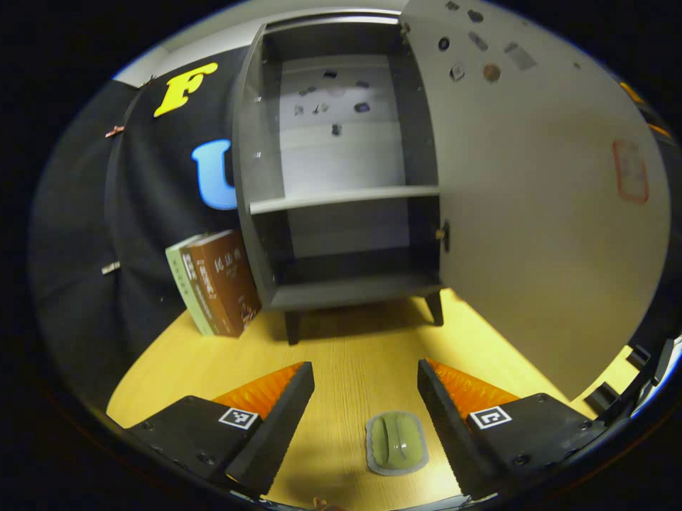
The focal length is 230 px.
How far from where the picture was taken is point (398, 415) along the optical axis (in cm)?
24.3

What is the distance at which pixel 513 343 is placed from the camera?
19.3 cm

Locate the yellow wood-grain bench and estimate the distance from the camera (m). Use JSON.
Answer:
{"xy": [351, 355], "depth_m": 0.401}

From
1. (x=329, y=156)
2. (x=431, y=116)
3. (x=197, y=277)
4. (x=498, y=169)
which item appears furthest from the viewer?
(x=329, y=156)

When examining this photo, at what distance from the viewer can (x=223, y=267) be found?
48.6 cm

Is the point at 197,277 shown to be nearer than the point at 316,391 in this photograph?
No

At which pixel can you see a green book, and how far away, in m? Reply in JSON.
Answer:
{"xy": [187, 292], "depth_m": 0.459}

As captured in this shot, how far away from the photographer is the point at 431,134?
36.5 cm

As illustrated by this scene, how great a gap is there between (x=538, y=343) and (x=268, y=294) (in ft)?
1.386

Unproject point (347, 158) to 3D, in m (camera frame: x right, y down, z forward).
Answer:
(0.014, -0.317, 0.600)

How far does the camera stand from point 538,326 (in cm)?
15.6

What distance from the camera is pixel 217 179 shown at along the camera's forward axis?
0.732m

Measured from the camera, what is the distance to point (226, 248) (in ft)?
1.657

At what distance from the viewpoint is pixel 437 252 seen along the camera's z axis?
1.407ft

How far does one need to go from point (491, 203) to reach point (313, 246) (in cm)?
49.9

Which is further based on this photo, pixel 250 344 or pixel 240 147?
pixel 250 344

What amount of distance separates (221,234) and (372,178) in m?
0.448

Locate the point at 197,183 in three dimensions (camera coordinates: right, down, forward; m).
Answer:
(-0.565, -0.315, 0.717)

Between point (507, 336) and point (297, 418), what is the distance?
10.01 inches
